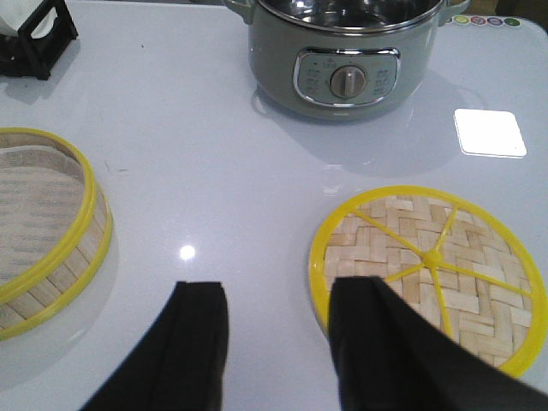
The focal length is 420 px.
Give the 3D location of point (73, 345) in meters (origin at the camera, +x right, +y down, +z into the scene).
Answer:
(-0.179, 0.136, 0.386)

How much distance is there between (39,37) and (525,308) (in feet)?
2.269

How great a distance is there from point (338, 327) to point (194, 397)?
1.48 inches

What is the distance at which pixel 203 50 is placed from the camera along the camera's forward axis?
2.203 ft

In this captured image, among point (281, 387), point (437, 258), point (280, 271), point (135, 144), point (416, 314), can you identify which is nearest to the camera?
point (416, 314)

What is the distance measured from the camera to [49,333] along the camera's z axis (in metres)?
0.392

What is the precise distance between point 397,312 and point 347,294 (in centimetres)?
1.6

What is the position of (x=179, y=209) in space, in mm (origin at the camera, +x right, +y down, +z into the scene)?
(-104, 15, 480)

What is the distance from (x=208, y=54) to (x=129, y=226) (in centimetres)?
32.8

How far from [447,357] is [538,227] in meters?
0.471

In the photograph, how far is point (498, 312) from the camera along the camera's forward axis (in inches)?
14.79

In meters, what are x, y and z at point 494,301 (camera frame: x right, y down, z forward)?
(0.199, 0.095, 0.380)

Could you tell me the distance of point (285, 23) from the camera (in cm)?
46.7

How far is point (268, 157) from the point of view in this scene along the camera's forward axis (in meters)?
0.528

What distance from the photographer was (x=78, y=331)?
39.3cm

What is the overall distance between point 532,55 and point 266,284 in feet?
1.856

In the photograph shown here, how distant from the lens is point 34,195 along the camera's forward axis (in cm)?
45.2

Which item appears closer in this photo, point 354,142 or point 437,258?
point 437,258

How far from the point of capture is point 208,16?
73.0 centimetres

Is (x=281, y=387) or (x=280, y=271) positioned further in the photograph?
(x=280, y=271)

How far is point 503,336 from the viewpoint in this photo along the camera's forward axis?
0.366 metres

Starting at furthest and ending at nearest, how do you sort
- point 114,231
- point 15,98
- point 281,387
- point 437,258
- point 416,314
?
point 15,98 → point 114,231 → point 437,258 → point 281,387 → point 416,314

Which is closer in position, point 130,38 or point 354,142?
point 354,142
